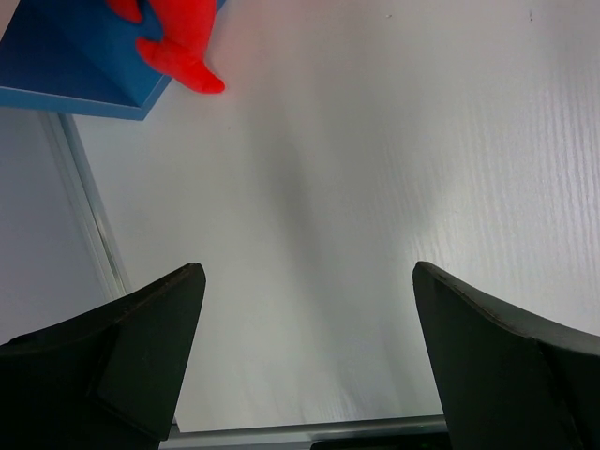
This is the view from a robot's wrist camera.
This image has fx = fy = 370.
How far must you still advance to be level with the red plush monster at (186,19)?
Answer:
16.3 centimeters ahead.
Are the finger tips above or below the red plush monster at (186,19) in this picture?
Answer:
In the picture, the finger tips are below the red plush monster at (186,19).
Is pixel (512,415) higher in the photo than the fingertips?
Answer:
No.
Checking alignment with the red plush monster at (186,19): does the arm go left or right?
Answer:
Left, judging by the image.
